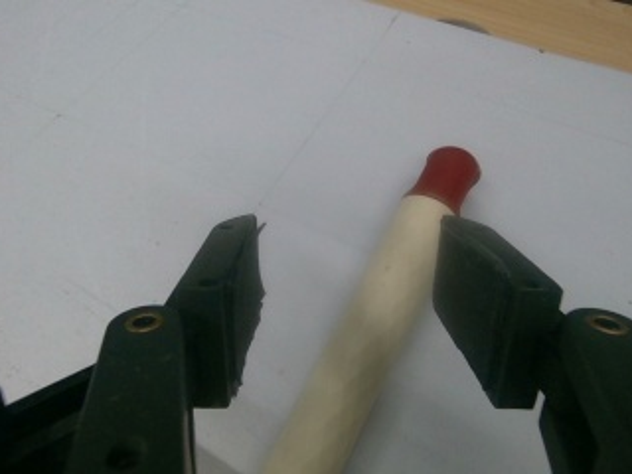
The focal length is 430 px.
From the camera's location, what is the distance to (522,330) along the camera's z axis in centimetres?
7.3

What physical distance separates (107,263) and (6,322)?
4.1cm

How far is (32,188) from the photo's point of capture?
0.628ft

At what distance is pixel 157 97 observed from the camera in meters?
0.219

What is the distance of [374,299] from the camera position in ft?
0.461

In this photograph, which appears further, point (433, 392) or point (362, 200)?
point (362, 200)

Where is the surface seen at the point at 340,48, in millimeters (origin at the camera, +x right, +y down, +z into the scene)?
(14, -103, 234)

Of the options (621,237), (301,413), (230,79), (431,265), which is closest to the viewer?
(301,413)

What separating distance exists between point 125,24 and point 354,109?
15.2 centimetres

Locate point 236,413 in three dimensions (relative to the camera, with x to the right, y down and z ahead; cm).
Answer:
(-2.6, 5.8, 14.2)

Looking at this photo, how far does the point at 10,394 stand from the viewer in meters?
0.146

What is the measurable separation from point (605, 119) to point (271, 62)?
16.7 centimetres

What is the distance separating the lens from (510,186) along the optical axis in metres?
0.183

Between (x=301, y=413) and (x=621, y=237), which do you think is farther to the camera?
(x=621, y=237)

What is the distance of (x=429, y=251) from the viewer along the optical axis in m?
0.148

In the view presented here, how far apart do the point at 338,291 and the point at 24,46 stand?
0.233 m

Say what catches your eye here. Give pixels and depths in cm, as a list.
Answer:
- brush handle [370,326]: 13.7 cm

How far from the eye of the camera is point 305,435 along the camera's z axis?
0.404ft
